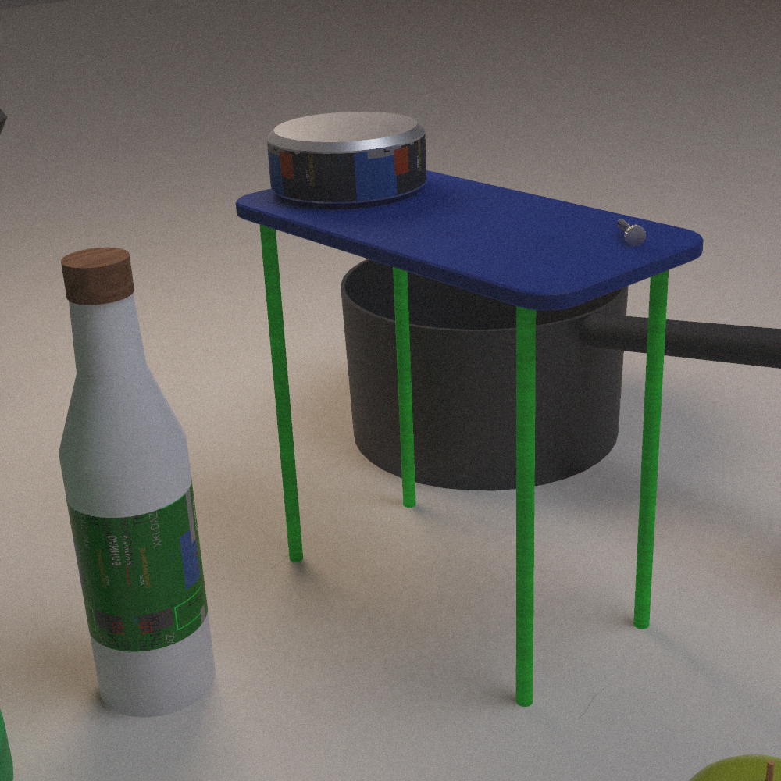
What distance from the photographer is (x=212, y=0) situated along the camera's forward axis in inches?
144.71

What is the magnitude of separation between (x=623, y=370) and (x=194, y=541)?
487 mm

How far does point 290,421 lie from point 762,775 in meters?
0.336

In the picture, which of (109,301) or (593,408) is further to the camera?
(593,408)

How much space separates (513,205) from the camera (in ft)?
2.026

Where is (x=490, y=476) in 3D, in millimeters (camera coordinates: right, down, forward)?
(66, 57, 796)

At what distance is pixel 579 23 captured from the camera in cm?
285.5

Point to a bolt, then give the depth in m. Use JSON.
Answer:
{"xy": [632, 233], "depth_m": 0.544}

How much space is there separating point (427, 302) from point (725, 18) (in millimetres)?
2193

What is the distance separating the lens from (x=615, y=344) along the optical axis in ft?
2.460

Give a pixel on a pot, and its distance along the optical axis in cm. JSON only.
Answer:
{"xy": [483, 376], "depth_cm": 76.5}

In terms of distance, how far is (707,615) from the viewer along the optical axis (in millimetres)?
662

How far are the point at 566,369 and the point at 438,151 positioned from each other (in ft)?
3.250

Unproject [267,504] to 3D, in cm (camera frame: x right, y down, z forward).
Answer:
(-8.1, 7.6, 79.6)

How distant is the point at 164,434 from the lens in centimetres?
55.8

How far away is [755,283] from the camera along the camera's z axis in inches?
45.22

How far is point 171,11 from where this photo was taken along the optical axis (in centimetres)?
345.2

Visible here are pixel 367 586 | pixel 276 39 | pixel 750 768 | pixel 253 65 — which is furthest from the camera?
pixel 276 39

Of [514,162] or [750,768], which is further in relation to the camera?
[514,162]
